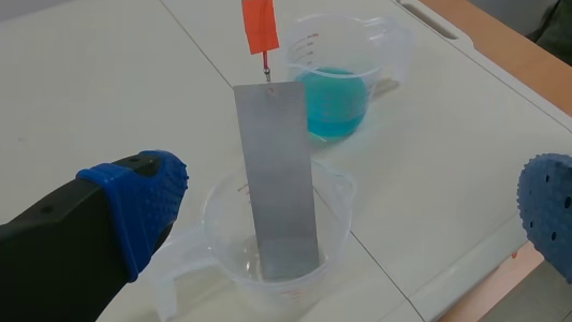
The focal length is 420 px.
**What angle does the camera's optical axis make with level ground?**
54°.

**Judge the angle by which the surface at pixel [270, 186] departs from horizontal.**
60°.

